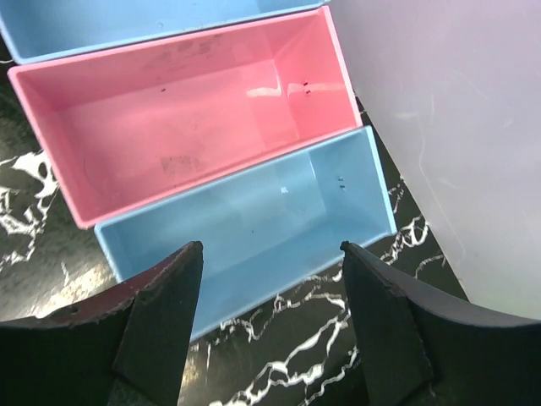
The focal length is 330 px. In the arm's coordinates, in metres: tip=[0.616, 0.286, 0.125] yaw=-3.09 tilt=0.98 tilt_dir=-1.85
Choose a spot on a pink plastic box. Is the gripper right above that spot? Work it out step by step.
Pink plastic box: at (139, 123)
Going straight down, the gripper lands at: (211, 237)
Error right in the picture ≈ -0.049 m
Error up in the picture ≈ 0.079 m
Picture right, in the arm's axes = (cos(yaw), sin(yaw)) = (cos(-3.09), sin(-3.09)) = (-0.999, -0.052)
Picture up, in the arm's axes = (-sin(yaw), cos(yaw)) = (0.052, -0.999)
Move = error right × picture right + error up × picture up = -0.049 × (-0.999, -0.052) + 0.079 × (0.052, -0.999) = (0.053, -0.076) m
Goal = tip + move = (0.616, 0.286) + (0.053, -0.076) = (0.669, 0.210) m
Distance to move = √(0.053² + (-0.076)²) = 0.093 m
Lined up (within 0.02 m)? 0.093 ≥ 0.02, so no
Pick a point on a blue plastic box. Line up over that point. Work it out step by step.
Blue plastic box: at (271, 223)
Going straight down, the gripper lands at: (211, 237)
Error right in the picture ≈ 0.049 m
Error up in the picture ≈ 0.010 m
Picture right, in the arm's axes = (cos(yaw), sin(yaw)) = (cos(-3.09), sin(-3.09)) = (-0.999, -0.052)
Picture up, in the arm's axes = (-sin(yaw), cos(yaw)) = (0.052, -0.999)
Move = error right × picture right + error up × picture up = 0.049 × (-0.999, -0.052) + 0.010 × (0.052, -0.999) = (-0.048, -0.013) m
Goal = tip + move = (0.616, 0.286) + (-0.048, -0.013) = (0.568, 0.273) m
Distance to move = √((-0.048)² + (-0.013)²) = 0.050 m
Lined up before the move (within 0.02 m)? 0.050 ≥ 0.02, so no
